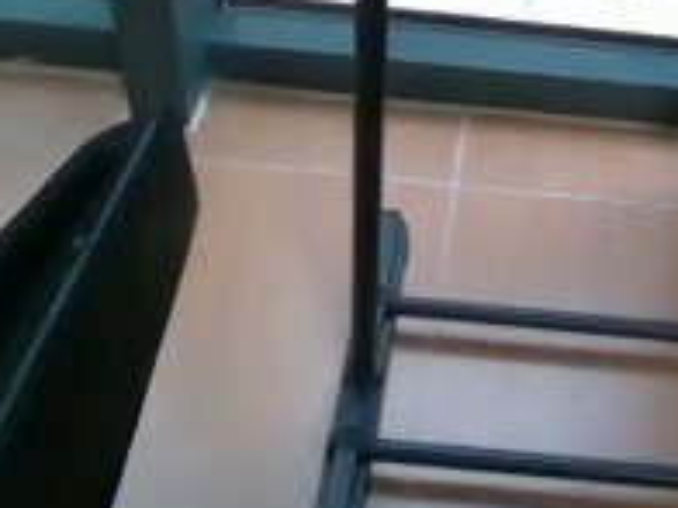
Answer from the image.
* **pixel (157, 506) vs pixel (434, 326) closest:** pixel (157, 506)
* **camera-to-pixel (226, 426) distance (millimeters):** 1155
* **sensor-to-pixel (589, 499) distance (millimeters):** 1073
* **pixel (351, 444) camera depth (millimeters):** 1103
